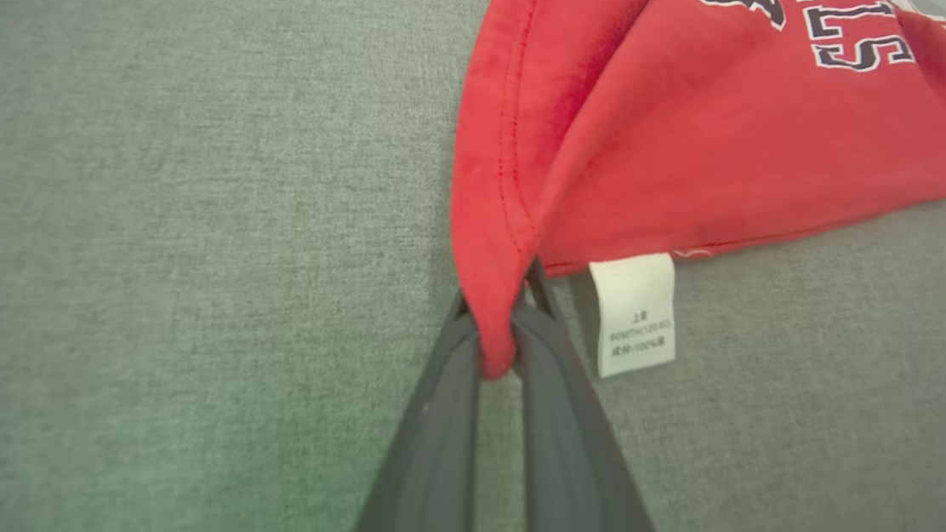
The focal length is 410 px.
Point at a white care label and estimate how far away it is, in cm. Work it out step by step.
Location: (635, 311)
Edges: (631, 258), (641, 367)
Apparent span = sqrt((641 - 631)^2 + (367 - 258)^2) = 109 px
Real span ≈ 3.3 cm
Depth = focal length * real span / apparent span = 410 * 3.3 / 109 = 12.4 cm
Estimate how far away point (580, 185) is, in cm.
13.9
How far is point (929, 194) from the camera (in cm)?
18.1
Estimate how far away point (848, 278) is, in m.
0.141
